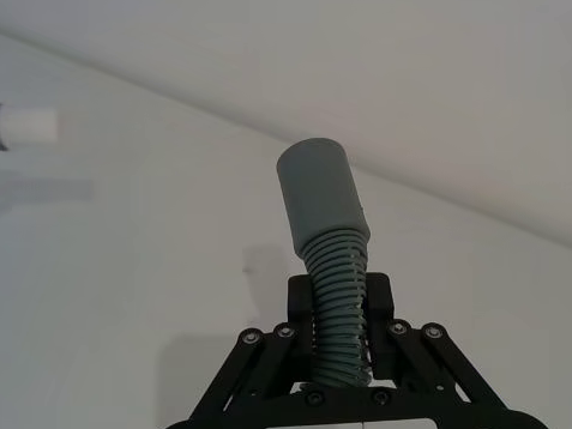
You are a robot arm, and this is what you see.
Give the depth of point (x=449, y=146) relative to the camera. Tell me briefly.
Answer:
The distance from the camera to point (x=449, y=146) is 16.9 in.
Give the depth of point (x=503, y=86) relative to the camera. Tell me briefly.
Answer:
The distance from the camera to point (x=503, y=86) is 14.8 in.
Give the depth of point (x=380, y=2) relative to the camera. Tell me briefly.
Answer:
The distance from the camera to point (x=380, y=2) is 15.4 in.
